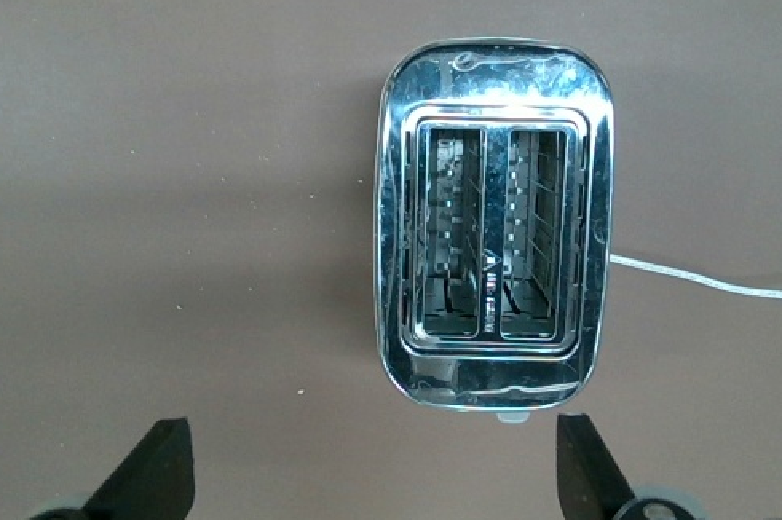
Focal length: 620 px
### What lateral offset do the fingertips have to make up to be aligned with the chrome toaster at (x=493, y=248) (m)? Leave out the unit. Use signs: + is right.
+0.064

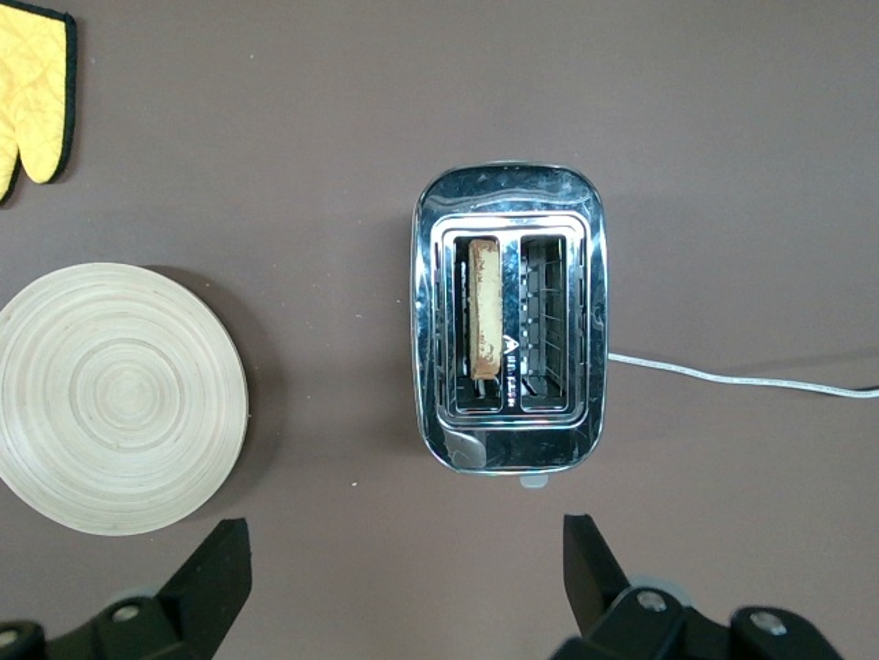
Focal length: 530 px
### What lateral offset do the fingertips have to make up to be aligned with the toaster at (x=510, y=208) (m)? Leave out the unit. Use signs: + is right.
+0.065

